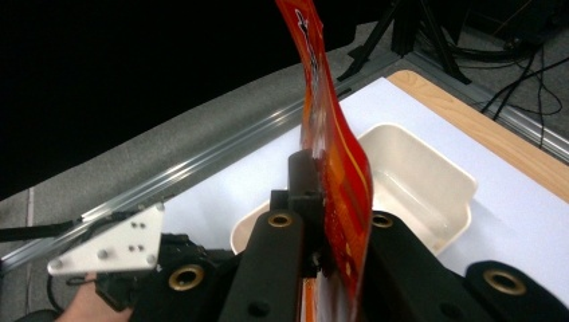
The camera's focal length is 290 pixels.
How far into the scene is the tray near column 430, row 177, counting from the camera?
335 mm.
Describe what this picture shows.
A black gripper holds a shiny red packet above a white tray on a white surface with a wooden edge.
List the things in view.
In view are a black gripper, a red packet, a white tray, a white surface with a wooden edge, a metal rail, black cables and a grey floor.
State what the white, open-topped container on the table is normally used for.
It is normally used for holding or carrying small items.
